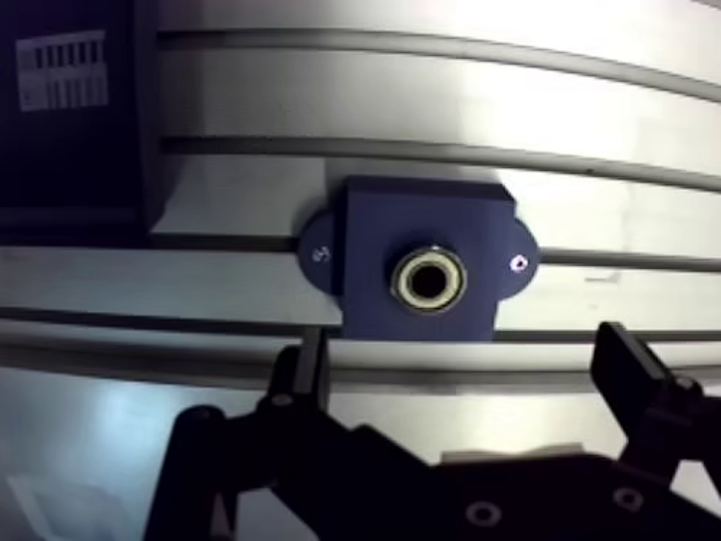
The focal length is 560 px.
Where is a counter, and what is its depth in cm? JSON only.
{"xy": [651, 114], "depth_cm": 24.1}
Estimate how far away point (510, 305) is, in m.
0.290
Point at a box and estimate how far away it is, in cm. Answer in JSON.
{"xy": [32, 143], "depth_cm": 23.1}
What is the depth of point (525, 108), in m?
0.241
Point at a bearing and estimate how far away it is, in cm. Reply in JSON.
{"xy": [429, 278], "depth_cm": 24.9}
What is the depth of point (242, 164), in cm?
25.0
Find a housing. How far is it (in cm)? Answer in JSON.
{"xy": [379, 295], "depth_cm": 25.5}
